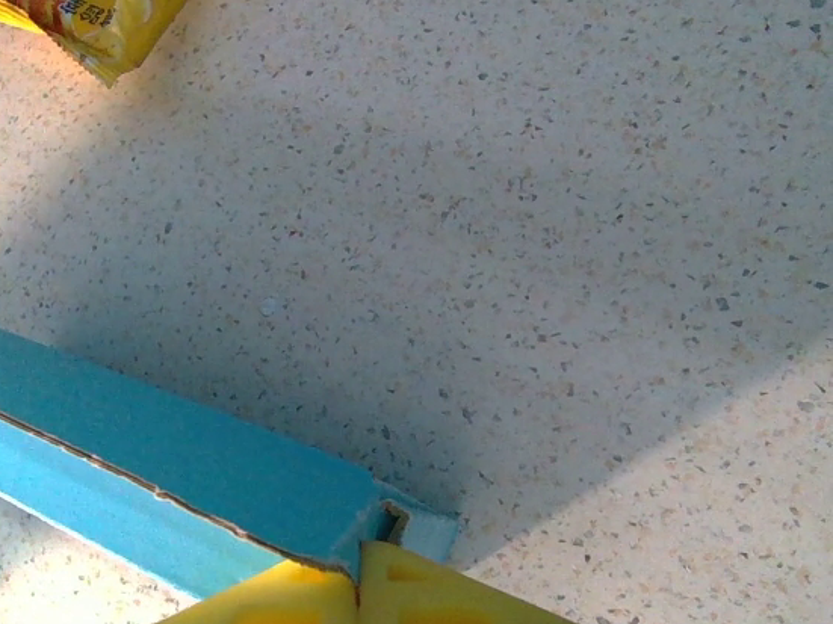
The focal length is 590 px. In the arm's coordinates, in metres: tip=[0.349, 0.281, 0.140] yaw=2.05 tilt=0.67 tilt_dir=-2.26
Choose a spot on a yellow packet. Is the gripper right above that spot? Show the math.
Yellow packet: at (109, 26)
Going straight down, the gripper lands at: (463, 500)
Error right in the picture ≈ -0.137 m
Error up in the picture ≈ 0.196 m
Picture right, in the arm's axes = (cos(yaw), sin(yaw)) = (cos(2.05), sin(2.05)) = (-0.461, 0.887)
Picture up, in the arm's axes = (-sin(yaw), cos(yaw)) = (-0.887, -0.461)
Move = error right × picture right + error up × picture up = -0.137 × (-0.461, 0.887) + 0.196 × (-0.887, -0.461) = (-0.111, -0.212) m
Goal = tip + move = (0.349, 0.281) + (-0.111, -0.212) = (0.238, 0.069) m
Distance to move = √((-0.111)² + (-0.212)²) = 0.239 m
Lined up (within 0.02 m)? 0.239 ≥ 0.02, so no
